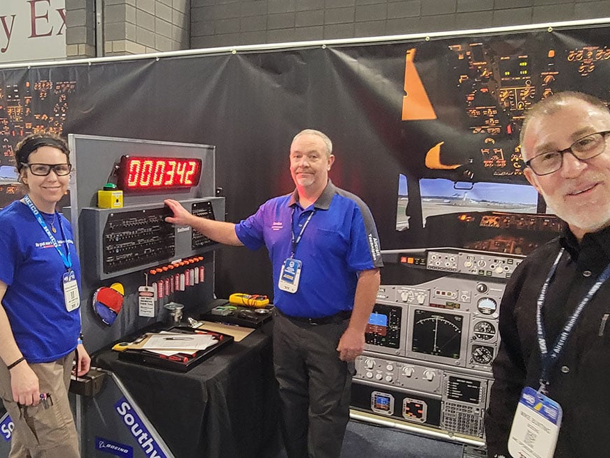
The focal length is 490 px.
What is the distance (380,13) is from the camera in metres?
4.18

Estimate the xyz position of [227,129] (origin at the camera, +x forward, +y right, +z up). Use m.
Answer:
(3.39, -0.54, 0.69)

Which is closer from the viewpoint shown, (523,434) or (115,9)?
(523,434)

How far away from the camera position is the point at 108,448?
2.25 meters

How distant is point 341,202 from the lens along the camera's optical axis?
2.39 m

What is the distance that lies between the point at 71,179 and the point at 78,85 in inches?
81.6

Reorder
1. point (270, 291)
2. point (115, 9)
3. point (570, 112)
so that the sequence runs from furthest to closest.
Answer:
point (115, 9) > point (270, 291) > point (570, 112)

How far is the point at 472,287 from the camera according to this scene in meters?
2.84

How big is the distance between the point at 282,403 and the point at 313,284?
2.10ft

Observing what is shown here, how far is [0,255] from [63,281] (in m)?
0.24

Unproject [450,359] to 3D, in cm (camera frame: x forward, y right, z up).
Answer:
(293, 88, -79)

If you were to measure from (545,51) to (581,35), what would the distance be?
7.0 inches

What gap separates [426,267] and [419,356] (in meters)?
0.56

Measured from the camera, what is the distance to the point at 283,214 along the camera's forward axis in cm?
247

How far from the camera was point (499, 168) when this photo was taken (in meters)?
2.71

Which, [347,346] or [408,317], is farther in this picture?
[408,317]

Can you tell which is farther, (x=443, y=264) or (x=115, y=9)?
(x=115, y=9)

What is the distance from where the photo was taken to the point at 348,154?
305cm

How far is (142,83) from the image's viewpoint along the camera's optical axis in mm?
3582

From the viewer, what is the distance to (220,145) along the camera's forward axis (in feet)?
11.2

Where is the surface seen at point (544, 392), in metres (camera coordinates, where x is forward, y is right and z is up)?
(1.22, 0.61, -0.42)

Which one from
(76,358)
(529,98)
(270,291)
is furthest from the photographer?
(270,291)

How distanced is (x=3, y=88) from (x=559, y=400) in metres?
4.51
